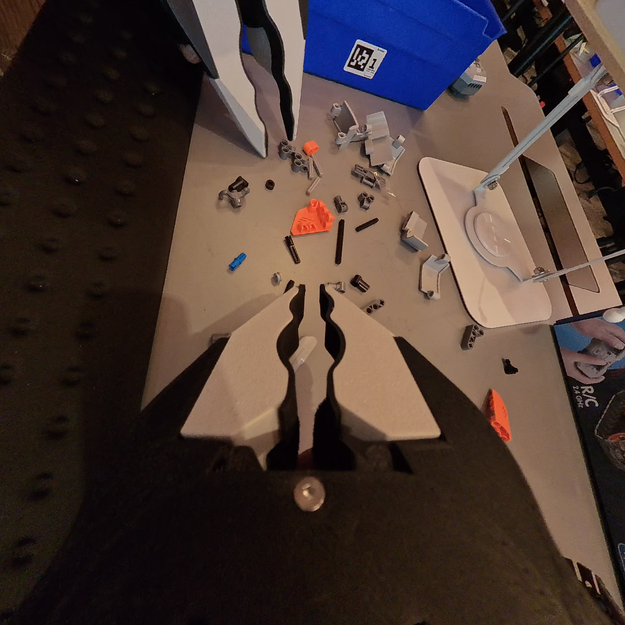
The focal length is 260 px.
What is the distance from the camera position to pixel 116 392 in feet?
0.42

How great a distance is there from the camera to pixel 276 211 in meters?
0.22

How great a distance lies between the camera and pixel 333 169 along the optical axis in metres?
0.27

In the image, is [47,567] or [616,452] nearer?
[47,567]

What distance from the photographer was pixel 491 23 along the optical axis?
0.974ft

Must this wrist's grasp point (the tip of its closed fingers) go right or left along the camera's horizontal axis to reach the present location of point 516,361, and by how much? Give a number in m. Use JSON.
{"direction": "right", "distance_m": 0.223}

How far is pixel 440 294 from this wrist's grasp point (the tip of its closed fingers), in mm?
179

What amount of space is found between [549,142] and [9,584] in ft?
2.92

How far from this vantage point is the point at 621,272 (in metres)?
1.78

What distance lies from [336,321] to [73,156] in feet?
0.59

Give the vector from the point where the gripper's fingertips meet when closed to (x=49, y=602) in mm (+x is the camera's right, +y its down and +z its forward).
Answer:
(-41, 59, -112)

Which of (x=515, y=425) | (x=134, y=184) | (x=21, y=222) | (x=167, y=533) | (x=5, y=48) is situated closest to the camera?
(x=167, y=533)

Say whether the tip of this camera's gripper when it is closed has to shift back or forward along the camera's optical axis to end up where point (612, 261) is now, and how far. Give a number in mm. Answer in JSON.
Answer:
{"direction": "forward", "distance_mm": 1361}

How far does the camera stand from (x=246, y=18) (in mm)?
189

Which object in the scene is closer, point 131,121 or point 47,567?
point 47,567

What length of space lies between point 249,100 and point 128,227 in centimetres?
12.6

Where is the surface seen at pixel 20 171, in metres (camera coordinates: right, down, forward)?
(-0.153, -0.074, 0.138)

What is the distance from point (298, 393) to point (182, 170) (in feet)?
0.59

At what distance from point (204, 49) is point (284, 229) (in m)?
0.12

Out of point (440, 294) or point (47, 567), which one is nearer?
point (47, 567)

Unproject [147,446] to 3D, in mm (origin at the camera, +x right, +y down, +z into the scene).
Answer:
(-38, 31, 61)

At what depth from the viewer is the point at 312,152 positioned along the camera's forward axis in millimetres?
255

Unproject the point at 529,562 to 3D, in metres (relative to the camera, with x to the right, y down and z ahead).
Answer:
(0.035, 0.040, 0.042)

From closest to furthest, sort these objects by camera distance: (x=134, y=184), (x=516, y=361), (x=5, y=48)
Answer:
1. (x=134, y=184)
2. (x=516, y=361)
3. (x=5, y=48)

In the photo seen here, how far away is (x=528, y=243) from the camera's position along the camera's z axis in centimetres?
37.8

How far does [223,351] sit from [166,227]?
121mm

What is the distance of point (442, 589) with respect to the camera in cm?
3.9
